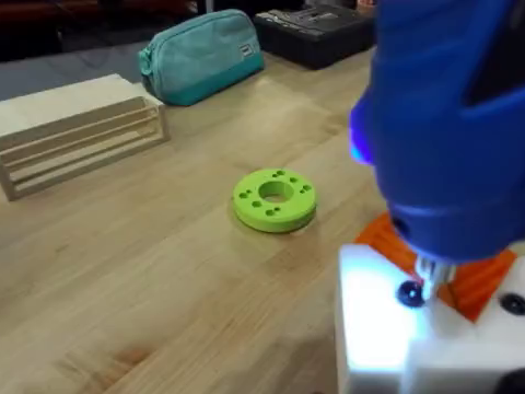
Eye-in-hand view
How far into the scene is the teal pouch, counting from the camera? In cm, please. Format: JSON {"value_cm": 59.2}
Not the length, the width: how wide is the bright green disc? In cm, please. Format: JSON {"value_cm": 8.4}
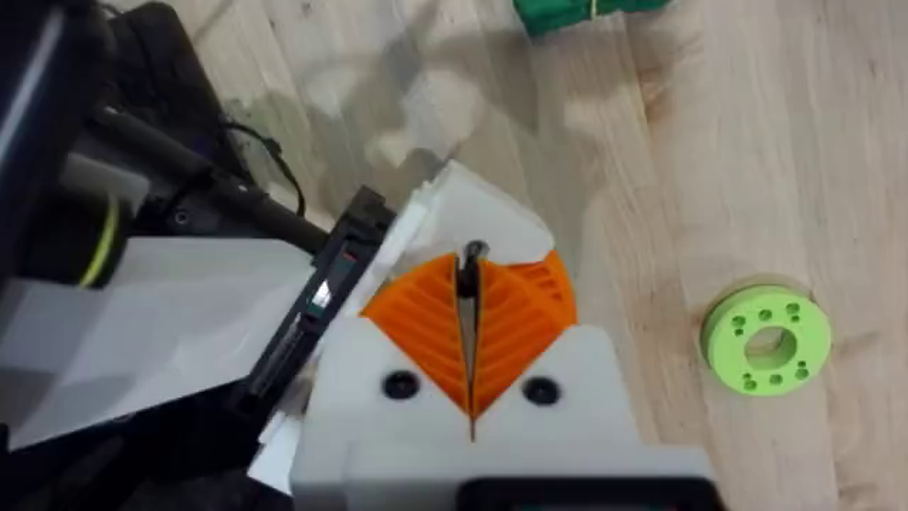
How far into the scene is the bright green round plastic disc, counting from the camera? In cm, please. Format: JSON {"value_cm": 38.2}
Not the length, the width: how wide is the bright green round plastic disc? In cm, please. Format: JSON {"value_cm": 9.2}
